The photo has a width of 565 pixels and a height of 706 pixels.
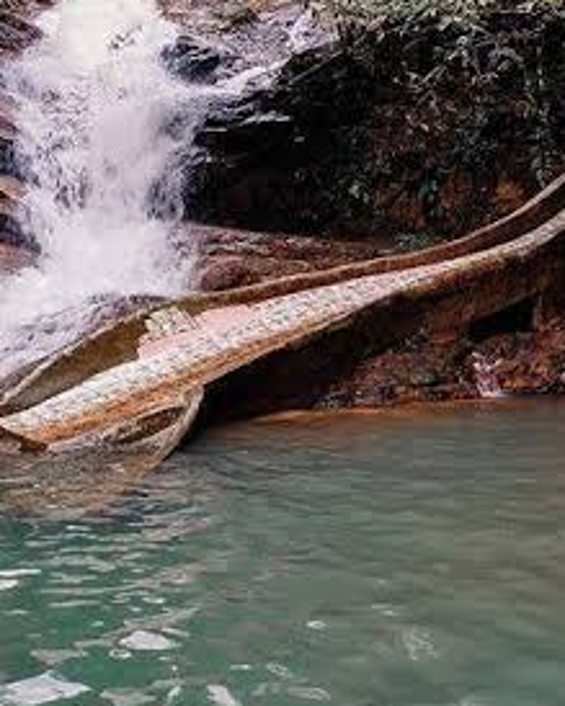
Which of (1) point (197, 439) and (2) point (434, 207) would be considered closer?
(1) point (197, 439)

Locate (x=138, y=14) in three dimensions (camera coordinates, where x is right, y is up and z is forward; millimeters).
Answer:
(-2208, 5187, 16819)

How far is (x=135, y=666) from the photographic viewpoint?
3.74 metres

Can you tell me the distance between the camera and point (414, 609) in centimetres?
421

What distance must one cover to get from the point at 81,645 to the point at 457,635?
1.29 meters

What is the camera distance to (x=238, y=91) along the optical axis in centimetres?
1391

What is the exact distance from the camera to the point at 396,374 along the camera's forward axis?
8.86 m

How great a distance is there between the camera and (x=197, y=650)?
12.7ft

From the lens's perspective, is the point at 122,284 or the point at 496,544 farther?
the point at 122,284

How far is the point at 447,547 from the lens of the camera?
16.3ft

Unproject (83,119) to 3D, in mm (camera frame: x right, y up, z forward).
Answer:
(-2537, 2991, 14189)

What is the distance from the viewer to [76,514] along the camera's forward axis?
218 inches

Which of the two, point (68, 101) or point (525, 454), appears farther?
point (68, 101)

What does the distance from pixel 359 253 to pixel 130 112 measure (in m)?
4.21

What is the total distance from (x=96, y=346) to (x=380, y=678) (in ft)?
17.8

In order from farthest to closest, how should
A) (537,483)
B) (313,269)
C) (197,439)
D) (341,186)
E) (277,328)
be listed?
(341,186) → (313,269) → (277,328) → (197,439) → (537,483)

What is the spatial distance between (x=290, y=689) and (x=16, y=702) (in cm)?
82

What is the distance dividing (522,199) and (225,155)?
3.58m

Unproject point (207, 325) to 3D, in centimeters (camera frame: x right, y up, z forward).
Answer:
(-59, 22, 892)

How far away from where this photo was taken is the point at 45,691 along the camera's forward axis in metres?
3.52

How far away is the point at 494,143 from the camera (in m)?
12.9

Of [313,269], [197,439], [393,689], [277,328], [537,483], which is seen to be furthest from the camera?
[313,269]

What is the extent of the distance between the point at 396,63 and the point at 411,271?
451 centimetres
